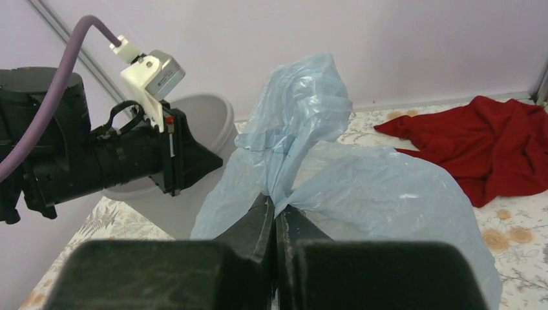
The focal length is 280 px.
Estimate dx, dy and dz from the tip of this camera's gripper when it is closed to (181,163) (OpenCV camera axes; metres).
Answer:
(-0.108, -0.012, 0.170)

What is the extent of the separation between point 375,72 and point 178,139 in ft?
1.853

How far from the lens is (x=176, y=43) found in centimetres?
76.1

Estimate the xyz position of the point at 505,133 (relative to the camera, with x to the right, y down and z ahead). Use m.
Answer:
(0.424, -0.046, 0.512)

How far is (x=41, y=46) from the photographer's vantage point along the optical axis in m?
0.760

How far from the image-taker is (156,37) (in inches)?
29.95

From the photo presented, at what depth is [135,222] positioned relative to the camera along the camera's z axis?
29.15 inches

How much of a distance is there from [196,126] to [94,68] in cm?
59.6

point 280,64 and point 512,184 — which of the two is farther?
point 280,64

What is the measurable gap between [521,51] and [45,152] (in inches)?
32.69

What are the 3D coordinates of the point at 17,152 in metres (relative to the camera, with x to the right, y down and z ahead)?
(-0.190, -0.005, 0.202)

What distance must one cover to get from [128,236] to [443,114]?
829 mm

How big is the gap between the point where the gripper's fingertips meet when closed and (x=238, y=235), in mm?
68

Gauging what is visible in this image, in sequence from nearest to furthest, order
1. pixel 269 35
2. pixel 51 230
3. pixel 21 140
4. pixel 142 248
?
pixel 142 248, pixel 21 140, pixel 269 35, pixel 51 230

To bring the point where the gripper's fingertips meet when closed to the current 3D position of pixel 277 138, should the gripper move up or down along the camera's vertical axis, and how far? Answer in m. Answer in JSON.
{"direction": "up", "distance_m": 0.026}

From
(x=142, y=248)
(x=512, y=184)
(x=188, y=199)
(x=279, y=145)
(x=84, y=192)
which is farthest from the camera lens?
(x=512, y=184)

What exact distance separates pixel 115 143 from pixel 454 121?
2.156ft

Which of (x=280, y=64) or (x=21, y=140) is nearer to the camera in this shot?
(x=21, y=140)

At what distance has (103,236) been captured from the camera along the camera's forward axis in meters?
0.741

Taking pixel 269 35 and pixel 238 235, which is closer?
pixel 238 235

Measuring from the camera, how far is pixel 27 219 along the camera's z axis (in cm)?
72.2

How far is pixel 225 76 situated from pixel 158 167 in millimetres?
560

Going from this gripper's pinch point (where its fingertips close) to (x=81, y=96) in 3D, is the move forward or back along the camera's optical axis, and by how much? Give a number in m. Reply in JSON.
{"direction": "forward", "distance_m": 0.075}

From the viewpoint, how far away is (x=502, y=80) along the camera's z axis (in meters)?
0.643

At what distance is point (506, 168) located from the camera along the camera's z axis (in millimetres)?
487

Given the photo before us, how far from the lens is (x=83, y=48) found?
0.843m

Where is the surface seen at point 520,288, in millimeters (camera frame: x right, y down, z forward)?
(353, 189, 401)
